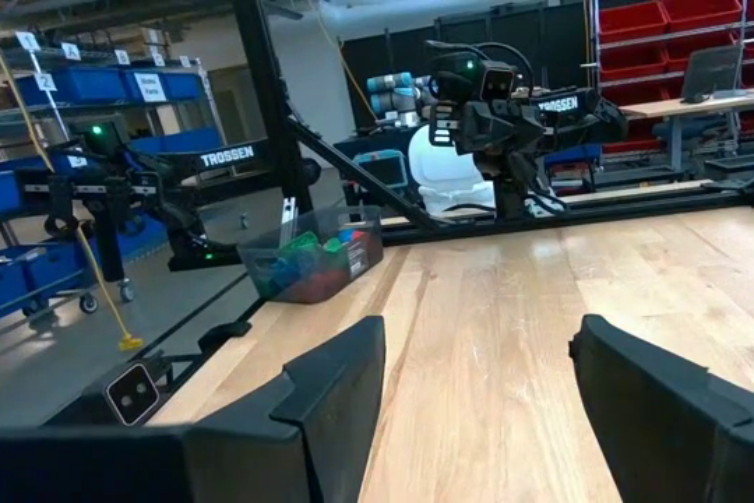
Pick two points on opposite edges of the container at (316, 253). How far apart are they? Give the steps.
True size ≈ 20.3 cm
Edge pixels: (255, 285), (380, 226)
Apparent size = sqrt((380 - 255)^2 + (285 - 226)^2) = 138 px
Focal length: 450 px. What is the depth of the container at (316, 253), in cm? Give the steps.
Depth = focal length * true size / apparent size = 450 * 20.3 / 138 = 66.2 cm
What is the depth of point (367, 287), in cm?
63.8
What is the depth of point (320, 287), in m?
0.61
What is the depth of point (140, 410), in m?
0.41
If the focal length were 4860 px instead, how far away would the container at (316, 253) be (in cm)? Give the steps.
Depth = focal length * true size / apparent size = 4860 * 20.3 / 138 = 714.9 cm
